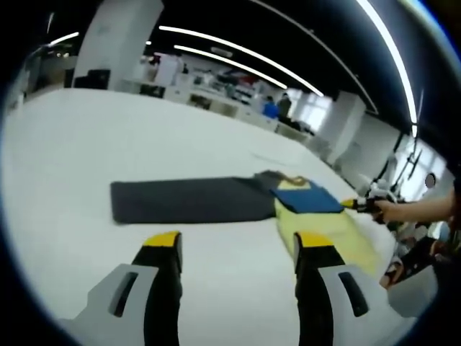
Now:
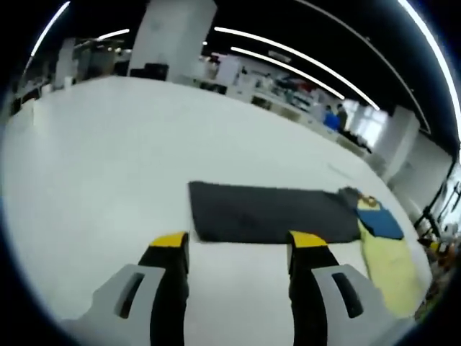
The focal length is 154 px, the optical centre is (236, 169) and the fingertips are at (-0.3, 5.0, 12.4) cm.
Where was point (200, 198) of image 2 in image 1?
[119, 195]
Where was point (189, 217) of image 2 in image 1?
[109, 212]
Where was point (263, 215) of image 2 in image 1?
[171, 203]
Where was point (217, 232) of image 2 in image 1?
[129, 220]
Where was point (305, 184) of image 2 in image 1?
[222, 173]
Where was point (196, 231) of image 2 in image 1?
[114, 222]
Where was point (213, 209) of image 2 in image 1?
[128, 203]
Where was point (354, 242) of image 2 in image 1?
[268, 220]
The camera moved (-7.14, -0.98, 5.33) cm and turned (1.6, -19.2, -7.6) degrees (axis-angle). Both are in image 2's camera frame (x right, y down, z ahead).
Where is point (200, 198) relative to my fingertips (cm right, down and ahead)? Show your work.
Same point in image 1: (119, 195)
Lens distortion: too large to triangulate
Depth ≈ 18.7 cm
Right of the camera ≈ -4.6 cm
Down from the camera ≈ 3.6 cm
From the fingertips = (right, down, depth) − fingertips = (-4.6, 3.6, 18.7) − (-0.3, 5.0, 12.4) = (-4.3, -1.4, 6.3) cm
Would closing now pinch that exact spot? no
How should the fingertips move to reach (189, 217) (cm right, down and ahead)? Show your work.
Same point in image 1: (109, 212)
Lens distortion: too large to triangulate
Depth ≈ 15.9 cm
Right of the camera ≈ -5.2 cm
Down from the camera ≈ 5.3 cm
From the fingertips = (right, down, depth) − fingertips = (-5.2, 5.3, 15.9) − (-0.3, 5.0, 12.4) = (-4.9, 0.3, 3.5) cm
Would closing now pinch that exact spot? no
